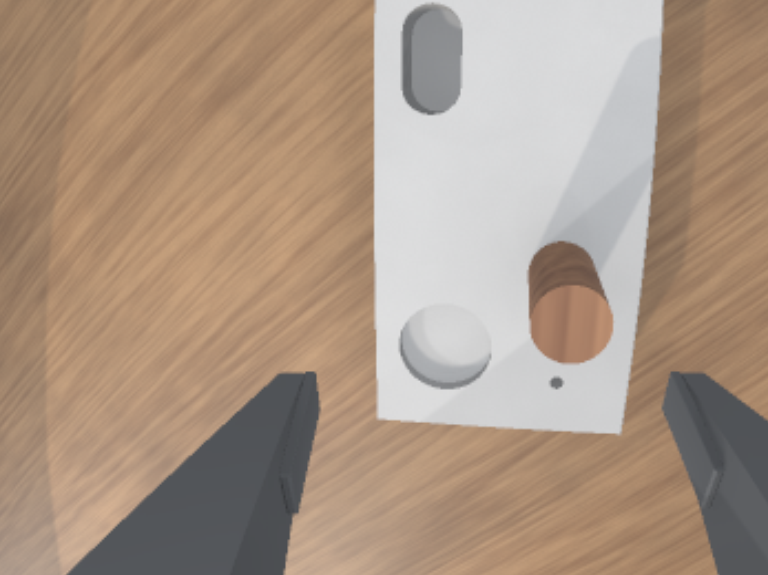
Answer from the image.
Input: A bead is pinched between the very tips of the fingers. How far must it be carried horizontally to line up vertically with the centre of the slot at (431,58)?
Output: around 6 centimeters
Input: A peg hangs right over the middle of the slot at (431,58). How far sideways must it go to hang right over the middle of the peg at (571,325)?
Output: around 8 centimeters
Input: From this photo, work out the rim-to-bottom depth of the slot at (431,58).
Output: around 2 centimeters
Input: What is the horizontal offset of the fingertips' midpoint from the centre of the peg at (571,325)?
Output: around 2 centimeters
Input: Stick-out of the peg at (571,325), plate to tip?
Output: around 4 centimeters
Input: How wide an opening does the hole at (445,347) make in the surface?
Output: around 3 centimeters
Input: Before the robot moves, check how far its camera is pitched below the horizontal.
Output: around 69°
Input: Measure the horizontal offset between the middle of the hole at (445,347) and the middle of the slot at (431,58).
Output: around 9 centimeters
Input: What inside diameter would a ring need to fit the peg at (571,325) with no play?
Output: around 2 centimeters
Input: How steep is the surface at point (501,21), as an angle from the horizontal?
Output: around 0°
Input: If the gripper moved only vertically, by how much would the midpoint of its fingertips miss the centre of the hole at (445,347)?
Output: around 4 centimeters
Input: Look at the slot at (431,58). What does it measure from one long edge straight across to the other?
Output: around 2 centimeters
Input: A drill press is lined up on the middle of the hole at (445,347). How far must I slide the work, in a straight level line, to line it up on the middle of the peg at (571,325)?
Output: around 4 centimeters
